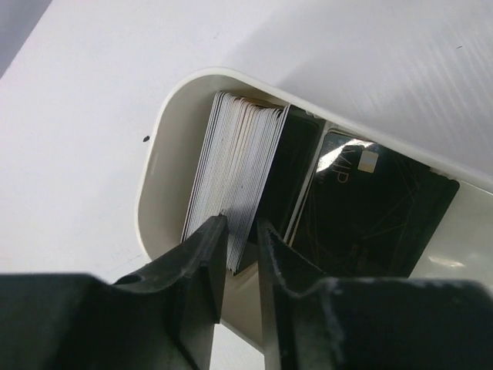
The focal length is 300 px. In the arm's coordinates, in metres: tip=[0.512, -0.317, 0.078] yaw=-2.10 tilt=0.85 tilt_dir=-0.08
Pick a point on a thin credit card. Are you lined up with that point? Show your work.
Thin credit card: pixel (375, 207)
Going straight down, the gripper lands at: (240, 220)
Error right in the picture: about 0.059 m
Error up in the picture: about 0.006 m
Picture right, in the arm's axes = (cos(yaw), sin(yaw)) = (cos(-2.10), sin(-2.10)) = (-0.505, -0.863)
Picture up, in the arm's axes = (-sin(yaw), cos(yaw)) = (0.863, -0.505)
Move = error right * picture right + error up * picture up = 0.059 * (-0.505, -0.863) + 0.006 * (0.863, -0.505) = (-0.025, -0.054) m
Target = tip + move = (0.512, -0.317) + (-0.025, -0.054) = (0.487, -0.371) m
Length of the move = sqrt((-0.025)^2 + (-0.054)^2) = 0.060 m
Lined up (within 0.02 m)? 0.060 >= 0.02, so no
